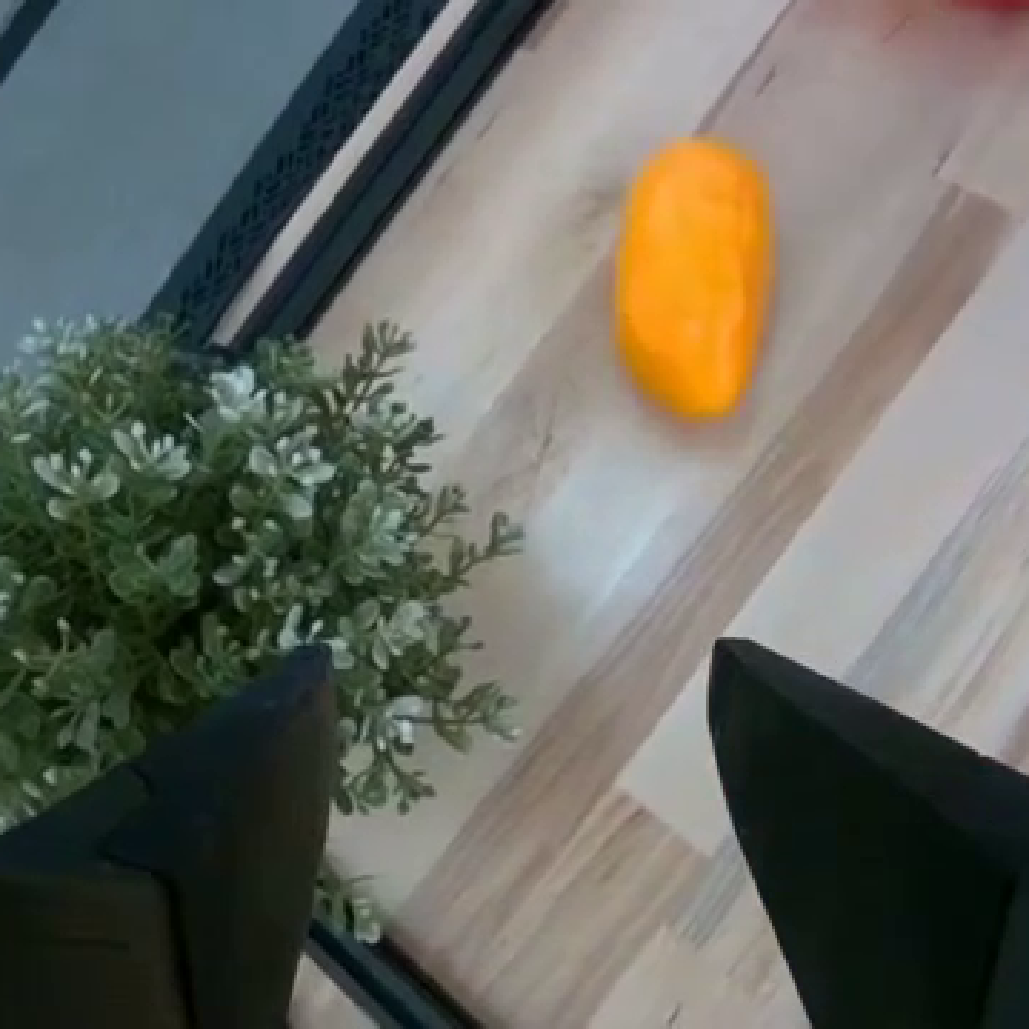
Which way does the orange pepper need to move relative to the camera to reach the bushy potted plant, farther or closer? closer
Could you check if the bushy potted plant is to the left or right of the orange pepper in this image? left
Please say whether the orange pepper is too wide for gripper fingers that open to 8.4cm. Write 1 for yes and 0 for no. 0
